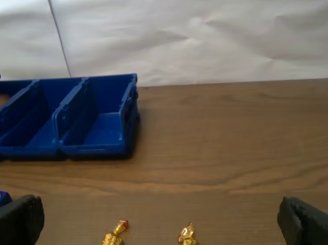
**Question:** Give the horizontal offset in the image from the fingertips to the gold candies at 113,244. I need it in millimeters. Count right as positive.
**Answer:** -53

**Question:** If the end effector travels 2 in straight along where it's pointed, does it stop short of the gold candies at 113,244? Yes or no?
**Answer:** Yes.

